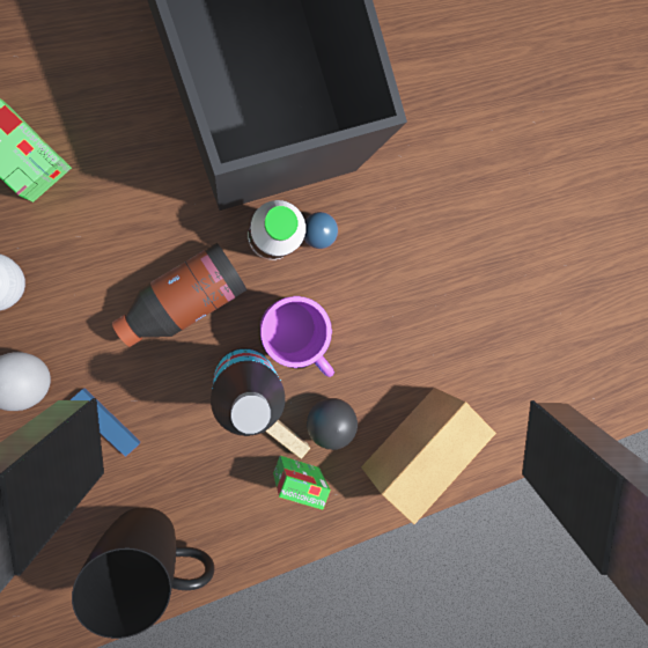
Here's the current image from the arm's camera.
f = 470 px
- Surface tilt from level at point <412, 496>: 0°
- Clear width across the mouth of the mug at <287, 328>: 6.2 centimetres
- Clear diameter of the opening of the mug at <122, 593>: 8.2 centimetres
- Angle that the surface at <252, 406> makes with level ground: 0°
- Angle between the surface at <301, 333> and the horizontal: 0°
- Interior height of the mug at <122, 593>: 9.5 centimetres
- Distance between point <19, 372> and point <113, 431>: 11.0 centimetres
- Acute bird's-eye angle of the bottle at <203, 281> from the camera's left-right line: 32°
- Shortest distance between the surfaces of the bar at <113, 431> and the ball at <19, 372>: 2.3 centimetres
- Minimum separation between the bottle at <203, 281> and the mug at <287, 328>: 2.9 centimetres
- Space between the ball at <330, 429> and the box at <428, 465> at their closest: 4.6 centimetres
